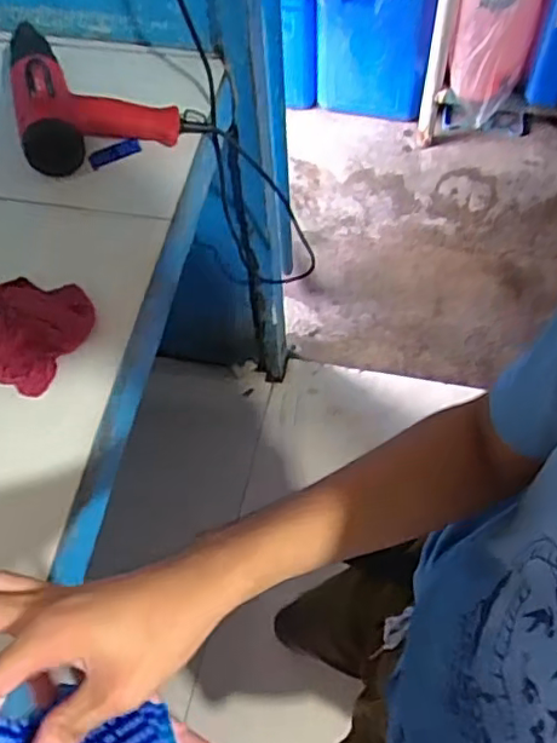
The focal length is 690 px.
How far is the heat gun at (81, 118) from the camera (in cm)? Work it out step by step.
Edge pixels: (15, 28), (197, 132)
Actual size ≈ 27.8 cm
Apparent size = √((197 - 15)² + (132 - 28)²) = 210 px
Depth = focal length · actual size / apparent size = 690 · 27.8 / 210 = 91.3 cm
